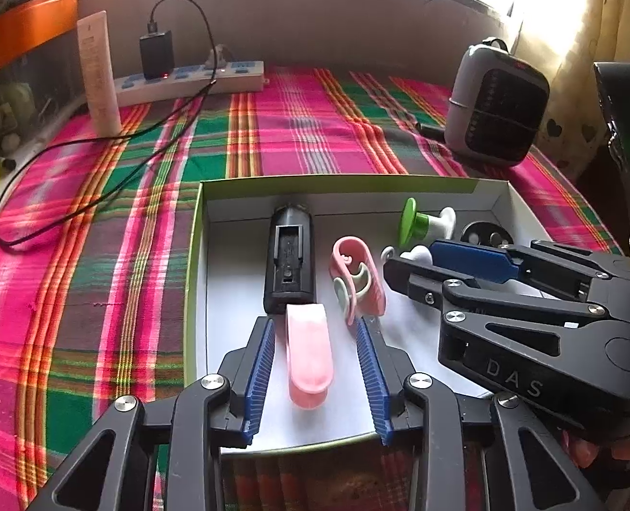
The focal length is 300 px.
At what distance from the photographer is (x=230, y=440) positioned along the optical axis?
65 mm

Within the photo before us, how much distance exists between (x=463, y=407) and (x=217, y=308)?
0.414ft

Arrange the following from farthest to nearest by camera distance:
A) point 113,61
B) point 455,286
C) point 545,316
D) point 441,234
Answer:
point 113,61 > point 441,234 > point 455,286 > point 545,316

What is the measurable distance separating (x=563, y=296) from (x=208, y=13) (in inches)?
22.79

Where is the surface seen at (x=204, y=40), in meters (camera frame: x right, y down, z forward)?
(-0.191, -0.370, 0.388)

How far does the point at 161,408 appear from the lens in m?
0.068

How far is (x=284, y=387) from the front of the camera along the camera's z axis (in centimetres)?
13.1

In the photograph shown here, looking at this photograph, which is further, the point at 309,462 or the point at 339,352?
the point at 339,352

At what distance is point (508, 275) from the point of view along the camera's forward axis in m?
0.134

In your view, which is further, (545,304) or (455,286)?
(455,286)

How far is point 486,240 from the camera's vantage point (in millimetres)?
182

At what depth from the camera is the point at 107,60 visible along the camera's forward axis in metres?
0.196

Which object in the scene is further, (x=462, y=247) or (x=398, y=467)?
(x=462, y=247)

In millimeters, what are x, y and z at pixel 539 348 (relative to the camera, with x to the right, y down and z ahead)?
(67, 29, 68)

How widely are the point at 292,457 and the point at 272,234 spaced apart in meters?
0.116

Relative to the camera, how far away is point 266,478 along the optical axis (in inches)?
4.09

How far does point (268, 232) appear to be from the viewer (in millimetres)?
189

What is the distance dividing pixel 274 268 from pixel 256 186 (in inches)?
2.22

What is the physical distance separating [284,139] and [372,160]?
8.4 cm

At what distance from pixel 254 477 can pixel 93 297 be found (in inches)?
5.39

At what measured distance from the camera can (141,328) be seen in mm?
140

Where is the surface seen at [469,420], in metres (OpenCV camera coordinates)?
(0.040, 0.043, 0.061)

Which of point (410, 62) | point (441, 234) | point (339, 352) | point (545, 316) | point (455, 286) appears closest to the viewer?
point (545, 316)
